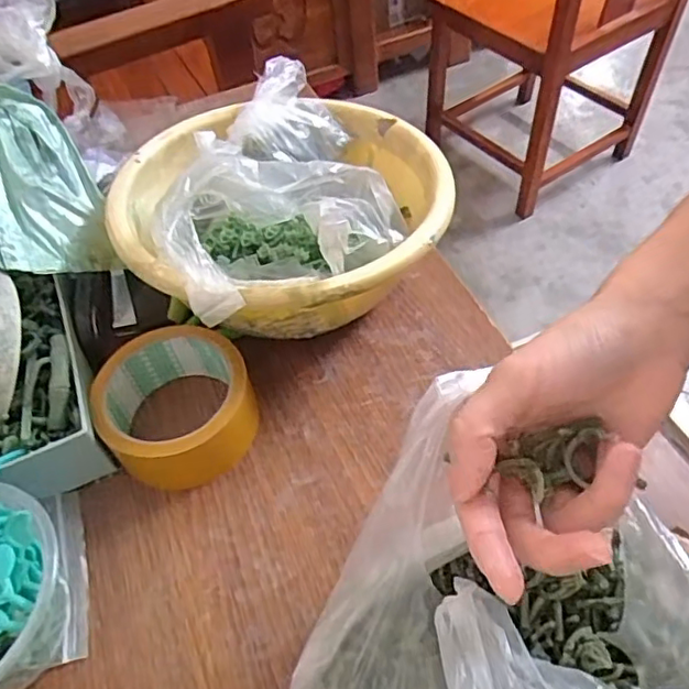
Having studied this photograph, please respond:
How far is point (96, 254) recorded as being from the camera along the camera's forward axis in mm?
448

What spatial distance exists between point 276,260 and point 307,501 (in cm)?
15.4

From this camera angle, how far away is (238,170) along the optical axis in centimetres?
39.2

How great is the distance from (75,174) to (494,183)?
1.399 meters

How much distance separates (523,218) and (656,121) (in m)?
0.556

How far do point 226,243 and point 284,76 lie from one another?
0.500 feet

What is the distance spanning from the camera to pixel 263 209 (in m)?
0.402

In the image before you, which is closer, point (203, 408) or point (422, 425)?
point (422, 425)

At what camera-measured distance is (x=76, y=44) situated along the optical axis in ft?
3.123

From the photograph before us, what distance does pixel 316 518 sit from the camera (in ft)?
1.237

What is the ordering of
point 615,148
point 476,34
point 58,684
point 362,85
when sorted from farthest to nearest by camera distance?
1. point 362,85
2. point 615,148
3. point 476,34
4. point 58,684

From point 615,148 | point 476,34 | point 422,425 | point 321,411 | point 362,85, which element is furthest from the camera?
point 362,85

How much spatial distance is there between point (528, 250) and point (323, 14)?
901 mm

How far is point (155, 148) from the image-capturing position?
47.6cm

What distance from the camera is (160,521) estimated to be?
0.383 meters

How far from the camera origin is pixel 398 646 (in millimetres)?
280

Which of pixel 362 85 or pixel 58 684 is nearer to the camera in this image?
pixel 58 684

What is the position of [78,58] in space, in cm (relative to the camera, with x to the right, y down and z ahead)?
(-36.6, -39.3, 88.8)

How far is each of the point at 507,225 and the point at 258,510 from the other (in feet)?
4.427

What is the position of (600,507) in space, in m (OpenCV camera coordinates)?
(0.095, 0.061, 0.240)

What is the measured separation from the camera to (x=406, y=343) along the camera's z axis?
0.453m

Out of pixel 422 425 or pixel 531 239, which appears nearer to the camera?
pixel 422 425

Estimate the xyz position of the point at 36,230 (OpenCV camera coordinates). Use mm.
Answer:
(-204, -76, 429)
